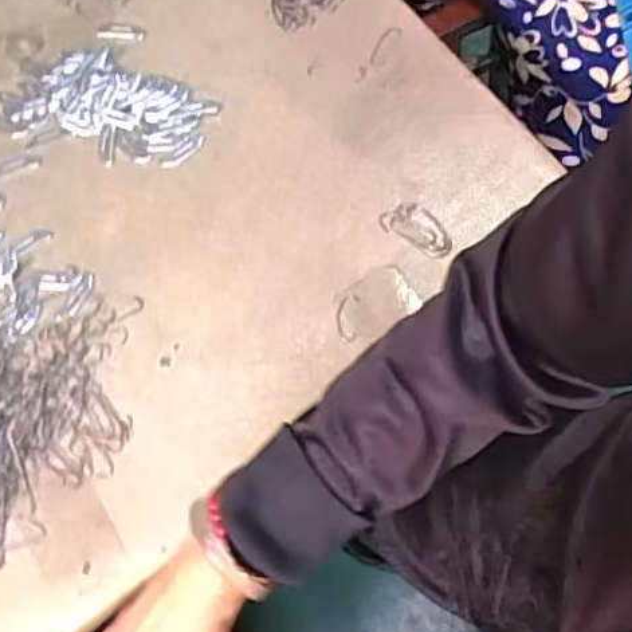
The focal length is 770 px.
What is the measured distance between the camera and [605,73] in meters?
0.711

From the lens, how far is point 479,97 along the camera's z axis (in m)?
0.537

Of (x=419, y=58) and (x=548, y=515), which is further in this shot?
(x=419, y=58)

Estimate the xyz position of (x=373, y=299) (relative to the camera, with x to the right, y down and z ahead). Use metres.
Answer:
(0.040, -0.011, 0.504)

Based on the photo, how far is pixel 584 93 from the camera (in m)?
0.730

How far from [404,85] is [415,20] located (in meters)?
0.058

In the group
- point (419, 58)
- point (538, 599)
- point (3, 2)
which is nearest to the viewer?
point (538, 599)

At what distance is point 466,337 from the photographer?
0.355 meters

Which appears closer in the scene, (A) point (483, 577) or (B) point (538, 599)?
(B) point (538, 599)

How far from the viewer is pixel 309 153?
0.550 metres

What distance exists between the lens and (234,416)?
1.622ft

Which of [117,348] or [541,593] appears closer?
[541,593]

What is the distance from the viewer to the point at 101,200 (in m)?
0.563

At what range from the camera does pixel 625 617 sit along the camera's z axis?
36.0 centimetres

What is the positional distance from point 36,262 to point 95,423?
4.84 inches

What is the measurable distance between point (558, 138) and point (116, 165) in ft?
1.461

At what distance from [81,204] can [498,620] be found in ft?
1.299

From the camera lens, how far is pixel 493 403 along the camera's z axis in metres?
0.355

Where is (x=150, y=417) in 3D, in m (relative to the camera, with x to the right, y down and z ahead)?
(-0.099, 0.064, 0.503)

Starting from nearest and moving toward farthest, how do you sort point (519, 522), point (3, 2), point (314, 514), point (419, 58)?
point (314, 514) → point (519, 522) → point (419, 58) → point (3, 2)

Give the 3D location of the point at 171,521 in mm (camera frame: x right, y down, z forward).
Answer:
(-82, 121, 474)

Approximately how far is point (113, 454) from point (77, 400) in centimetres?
4.3

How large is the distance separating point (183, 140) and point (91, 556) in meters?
0.283
